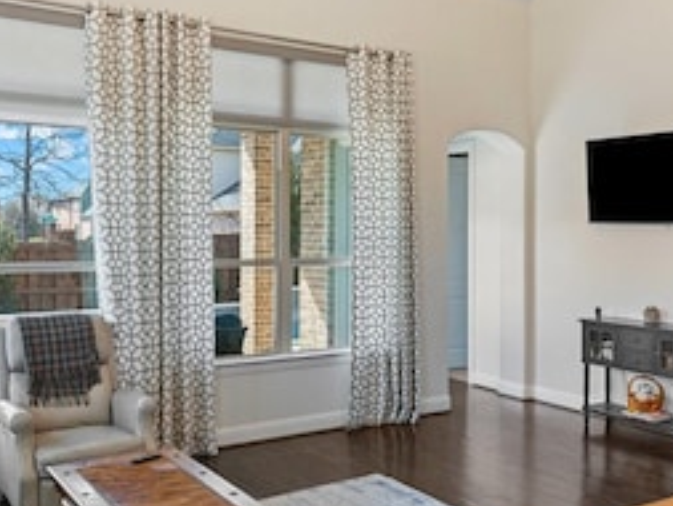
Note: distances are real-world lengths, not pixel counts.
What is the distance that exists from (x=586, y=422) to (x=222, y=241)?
296 centimetres

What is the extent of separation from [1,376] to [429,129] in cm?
364

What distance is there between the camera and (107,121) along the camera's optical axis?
475cm

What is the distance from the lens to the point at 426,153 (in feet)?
20.4

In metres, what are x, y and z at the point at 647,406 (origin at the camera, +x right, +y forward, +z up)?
(2.19, 5.55, -1.06)

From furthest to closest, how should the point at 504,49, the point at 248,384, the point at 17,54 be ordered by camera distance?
the point at 504,49 > the point at 248,384 > the point at 17,54

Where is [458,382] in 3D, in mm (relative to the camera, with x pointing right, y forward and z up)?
(1185, 7607, -1233)

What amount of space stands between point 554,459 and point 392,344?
146 cm

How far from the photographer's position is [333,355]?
6.00m

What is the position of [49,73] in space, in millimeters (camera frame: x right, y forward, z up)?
(-1823, 4870, 1147)

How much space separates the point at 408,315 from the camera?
240 inches

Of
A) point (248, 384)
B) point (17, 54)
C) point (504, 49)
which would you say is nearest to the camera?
point (17, 54)

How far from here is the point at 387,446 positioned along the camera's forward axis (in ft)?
18.0

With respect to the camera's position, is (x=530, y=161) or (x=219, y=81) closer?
(x=219, y=81)

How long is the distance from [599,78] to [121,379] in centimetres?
424

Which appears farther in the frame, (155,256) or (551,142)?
(551,142)

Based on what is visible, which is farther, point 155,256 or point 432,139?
point 432,139

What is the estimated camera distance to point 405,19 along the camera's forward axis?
6.07 m

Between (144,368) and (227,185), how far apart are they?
59.9 inches

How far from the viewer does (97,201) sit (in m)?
4.76

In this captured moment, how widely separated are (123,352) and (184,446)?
2.51 feet

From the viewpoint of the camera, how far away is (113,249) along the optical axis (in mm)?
4786

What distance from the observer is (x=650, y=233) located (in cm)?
576
